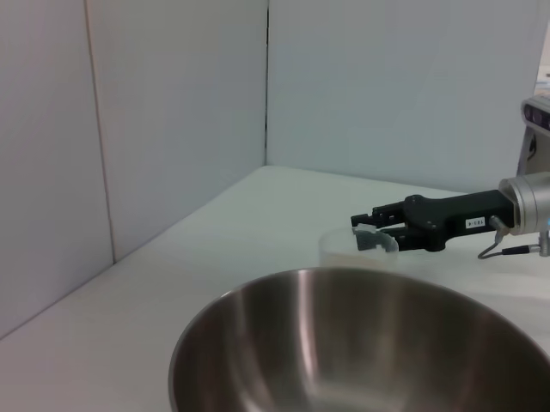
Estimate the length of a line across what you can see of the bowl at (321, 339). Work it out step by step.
True size ≈ 21.7 cm
Opposite edges: (180, 339), (530, 339)
Size in the image = 530 - 180 = 350 px
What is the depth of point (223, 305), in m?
0.358
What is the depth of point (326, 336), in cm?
40.7
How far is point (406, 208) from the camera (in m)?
0.512
